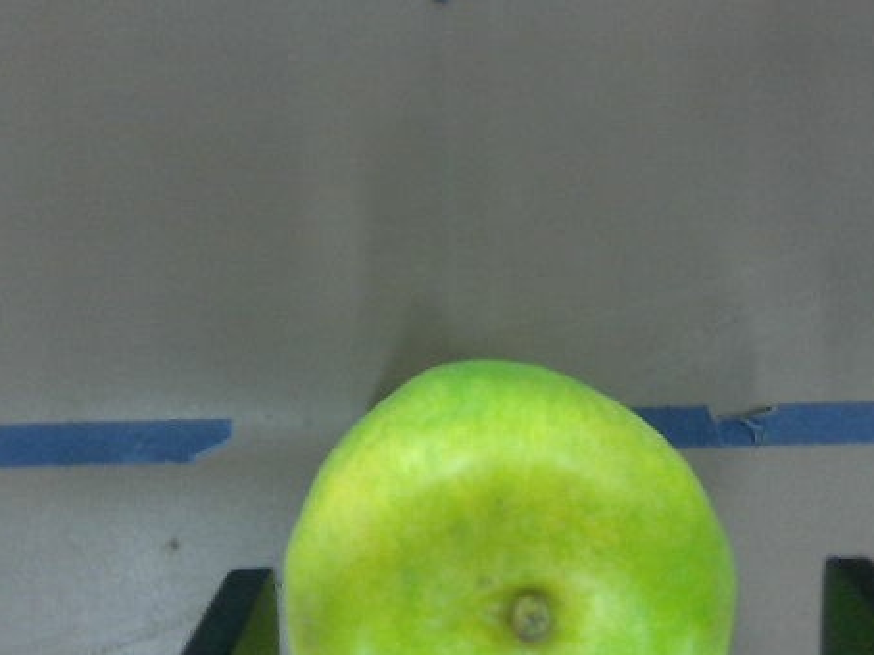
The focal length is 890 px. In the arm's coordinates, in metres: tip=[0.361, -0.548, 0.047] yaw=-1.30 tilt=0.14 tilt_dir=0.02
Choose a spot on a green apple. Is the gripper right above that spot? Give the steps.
Green apple: pixel (511, 552)
Spot straight below the gripper: (542, 582)
Gap right in the image ≈ -0.005 m
Gap up in the image ≈ 0.007 m
Image right, in the arm's axes = (cos(yaw), sin(yaw)) = (cos(-1.30), sin(-1.30)) = (0.267, -0.964)
Image up, in the arm's axes = (-sin(yaw), cos(yaw)) = (0.964, 0.267)
Move = gap right × image right + gap up × image up = -0.005 × (0.267, -0.964) + 0.007 × (0.964, 0.267) = (0.005, 0.007) m
New position = tip + move = (0.361, -0.548) + (0.005, 0.007) = (0.366, -0.541) m
Distance to move = √(0.005² + 0.007²) = 0.009 m
Lined up (within 0.02 m)? 0.009 < 0.02, so yes
